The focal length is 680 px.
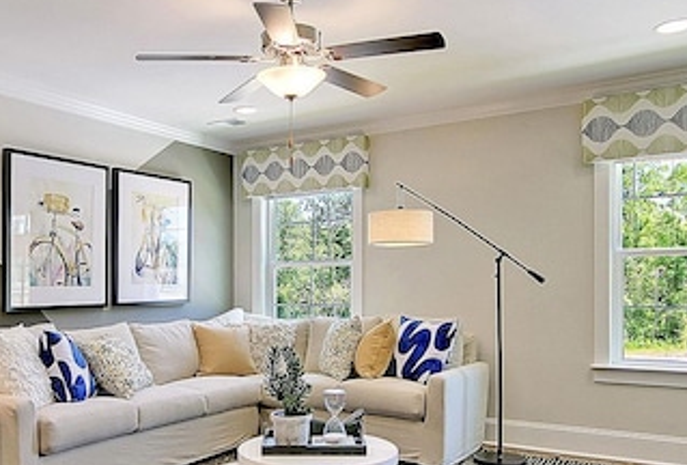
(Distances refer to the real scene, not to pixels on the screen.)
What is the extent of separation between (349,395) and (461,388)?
72cm

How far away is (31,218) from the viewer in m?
4.30

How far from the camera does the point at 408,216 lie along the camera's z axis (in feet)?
14.9

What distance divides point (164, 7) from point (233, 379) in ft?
8.47

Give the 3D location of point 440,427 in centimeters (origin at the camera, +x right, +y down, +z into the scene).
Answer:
(59, 121, 415)

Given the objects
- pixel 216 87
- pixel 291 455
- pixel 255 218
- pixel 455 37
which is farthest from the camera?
pixel 255 218

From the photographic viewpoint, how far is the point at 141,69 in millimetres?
4141

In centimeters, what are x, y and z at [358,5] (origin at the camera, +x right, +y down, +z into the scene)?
(6, -104, 328)

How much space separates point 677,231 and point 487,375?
5.07ft

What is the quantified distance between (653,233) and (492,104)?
141cm

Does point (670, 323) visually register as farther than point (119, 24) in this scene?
Yes

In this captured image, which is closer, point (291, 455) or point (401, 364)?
point (291, 455)

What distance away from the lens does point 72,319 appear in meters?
4.60

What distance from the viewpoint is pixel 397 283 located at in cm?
545

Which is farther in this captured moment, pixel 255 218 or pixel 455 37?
pixel 255 218

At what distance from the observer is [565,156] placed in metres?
4.87

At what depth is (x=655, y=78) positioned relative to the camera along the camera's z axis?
4557 mm

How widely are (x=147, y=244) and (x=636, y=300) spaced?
3.53m

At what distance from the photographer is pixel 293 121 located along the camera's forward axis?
5.57 meters

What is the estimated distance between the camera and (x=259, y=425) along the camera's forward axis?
4.77 metres

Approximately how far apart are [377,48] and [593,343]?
281 cm

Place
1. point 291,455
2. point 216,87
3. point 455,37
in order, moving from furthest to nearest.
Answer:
1. point 216,87
2. point 455,37
3. point 291,455

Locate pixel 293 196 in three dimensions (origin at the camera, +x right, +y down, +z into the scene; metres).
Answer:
(-0.46, -0.30, 6.08)
